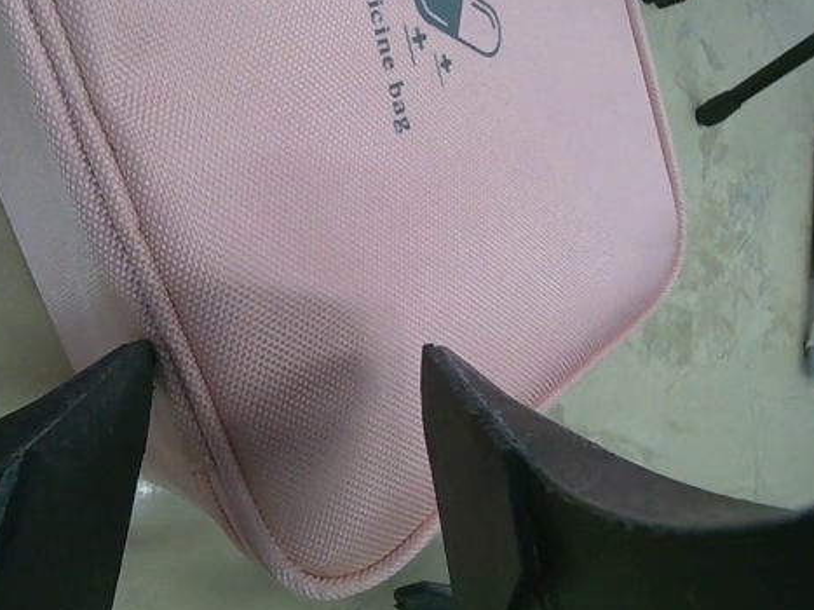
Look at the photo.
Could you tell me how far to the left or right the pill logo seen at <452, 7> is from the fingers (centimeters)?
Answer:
4.7 cm right
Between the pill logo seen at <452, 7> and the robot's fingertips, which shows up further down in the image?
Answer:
the robot's fingertips
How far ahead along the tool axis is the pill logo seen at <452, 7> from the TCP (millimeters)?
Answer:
102 mm
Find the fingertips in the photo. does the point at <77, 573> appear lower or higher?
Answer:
lower
